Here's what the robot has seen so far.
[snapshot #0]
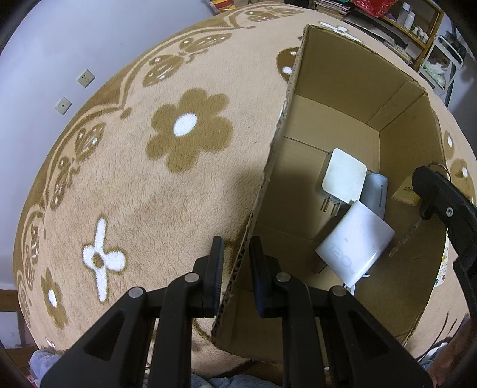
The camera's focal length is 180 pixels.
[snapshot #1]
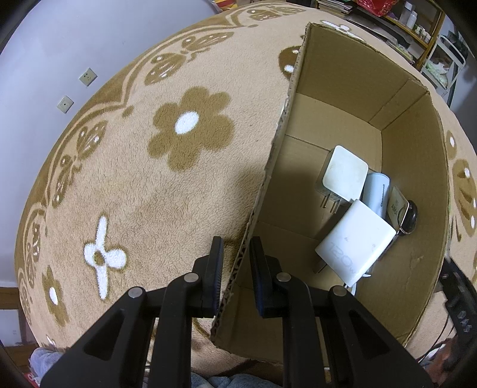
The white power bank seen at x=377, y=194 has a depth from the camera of 5.8 in.
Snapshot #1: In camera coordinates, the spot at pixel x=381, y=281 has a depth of 4.6 in.
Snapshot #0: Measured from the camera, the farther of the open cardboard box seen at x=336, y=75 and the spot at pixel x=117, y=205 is the spot at pixel x=117, y=205.
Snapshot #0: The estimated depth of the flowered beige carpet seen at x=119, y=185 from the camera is 8.0 in.
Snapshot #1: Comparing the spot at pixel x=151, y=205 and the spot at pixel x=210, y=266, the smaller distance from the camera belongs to the spot at pixel x=210, y=266.
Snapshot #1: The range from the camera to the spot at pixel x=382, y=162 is 6.8 in.
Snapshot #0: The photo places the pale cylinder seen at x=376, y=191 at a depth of 5.9 in.
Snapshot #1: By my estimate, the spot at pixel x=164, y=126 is 8.4 in from the camera.
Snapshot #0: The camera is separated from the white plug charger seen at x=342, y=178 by 6.2 in.
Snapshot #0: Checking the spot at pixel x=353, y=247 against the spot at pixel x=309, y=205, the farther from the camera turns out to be the spot at pixel x=309, y=205.
